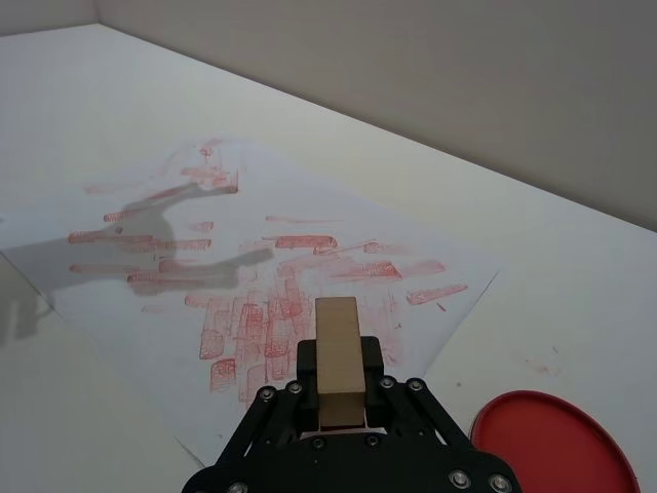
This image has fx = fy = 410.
> depth of the stamp at (x=337, y=348)
(in inches)
about 6.0 in
> What's the camera's distance to the spot at pixel (x=418, y=171)? (in inches)
about 14.4 in
> In three-dimensional space, how far apart are the spot at pixel (x=146, y=292) and the stamp at (x=337, y=348)? (in inches)
about 5.6 in
> So how far away from us is the spot at pixel (x=88, y=464) in this picture? (in inches)
about 6.5 in
> Which object lies further away from the lens, the spot at pixel (x=605, y=160) or the spot at pixel (x=340, y=244)?
the spot at pixel (x=605, y=160)
> If I'm looking through this camera, how far away is the spot at pixel (x=325, y=457)? (in inches)
about 4.1 in
> Work out how much farther the spot at pixel (x=468, y=235) lies from the camera than the spot at pixel (x=146, y=292) does. (in inches)
about 2.3 in
